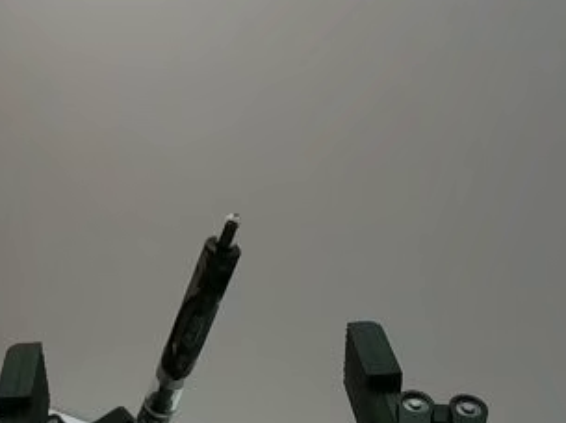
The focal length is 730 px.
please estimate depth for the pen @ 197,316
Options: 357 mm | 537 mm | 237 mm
237 mm
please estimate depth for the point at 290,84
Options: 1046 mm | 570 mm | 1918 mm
570 mm
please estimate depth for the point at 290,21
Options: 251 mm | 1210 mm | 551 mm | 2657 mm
551 mm
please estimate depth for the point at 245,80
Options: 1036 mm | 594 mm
594 mm
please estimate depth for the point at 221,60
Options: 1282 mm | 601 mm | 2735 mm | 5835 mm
601 mm
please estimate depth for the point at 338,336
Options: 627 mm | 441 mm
627 mm
